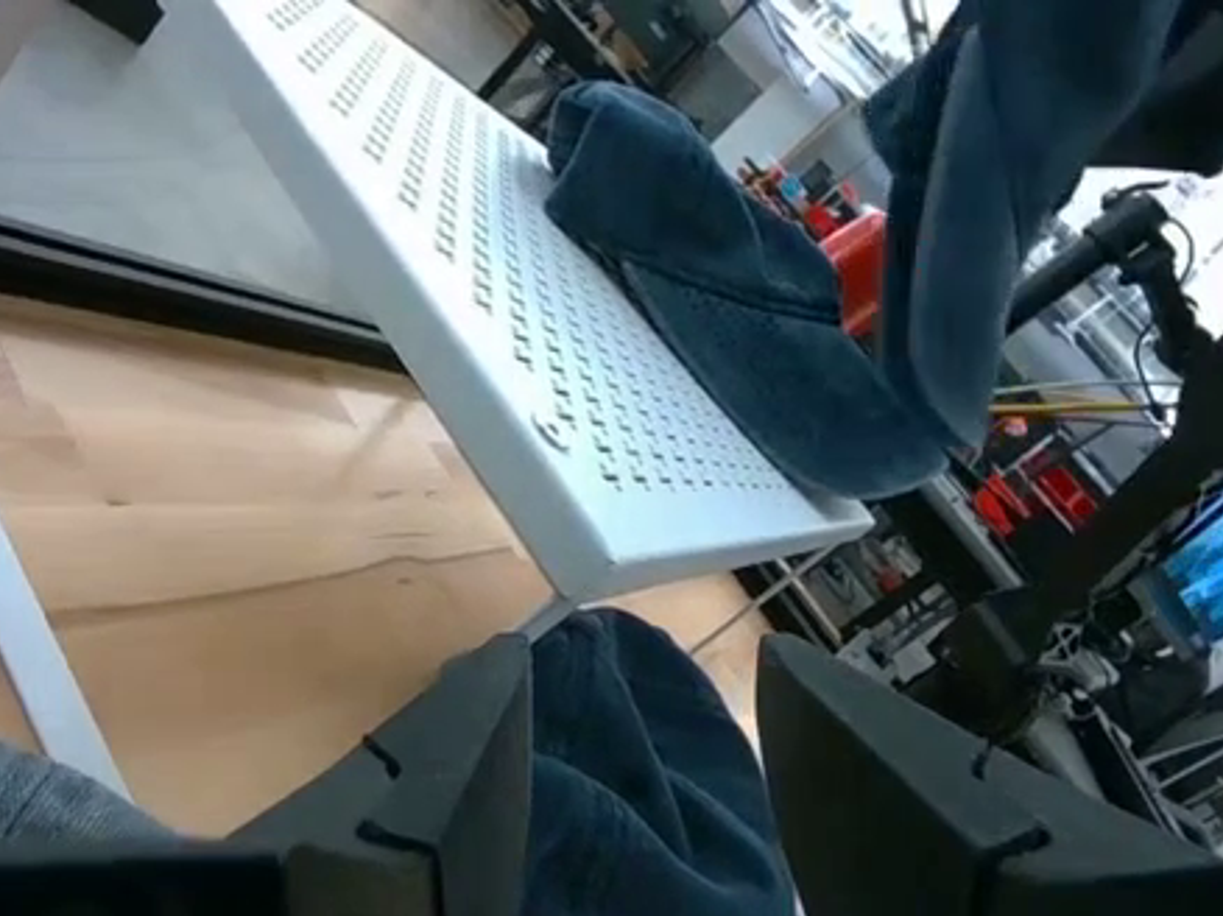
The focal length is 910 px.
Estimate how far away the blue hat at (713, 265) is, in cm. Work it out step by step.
Physical size ≈ 19.4 cm
Opposite edges: (561, 96), (910, 484)
Size in the image = √((910 − 561)² + (484 − 96)²) = 522 px
Distance = focal length × physical size / size in the image = 910 × 19.4 / 522 = 33.8 cm
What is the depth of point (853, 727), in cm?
7.9
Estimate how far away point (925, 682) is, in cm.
73.0
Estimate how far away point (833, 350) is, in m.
0.33
